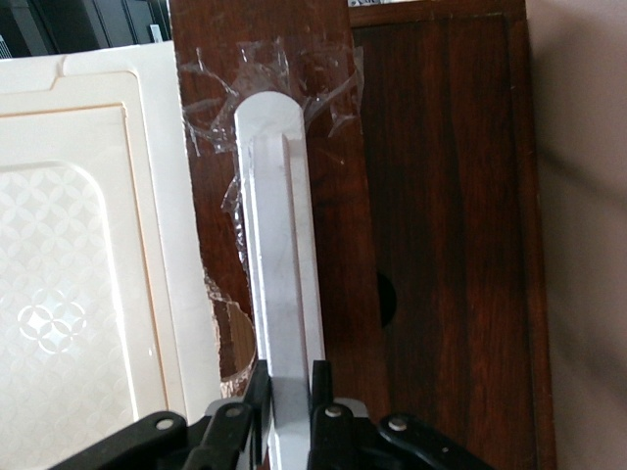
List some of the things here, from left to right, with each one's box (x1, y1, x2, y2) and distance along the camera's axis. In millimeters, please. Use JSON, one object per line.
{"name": "white plastic panel", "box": [0, 43, 219, 469], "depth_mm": 248}
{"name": "dark brown wooden cabinet", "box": [170, 0, 555, 470], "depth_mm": 229}
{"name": "clear plastic tape", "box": [180, 35, 363, 305], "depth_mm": 173}
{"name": "clear plastic tape", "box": [205, 272, 257, 398], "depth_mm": 190}

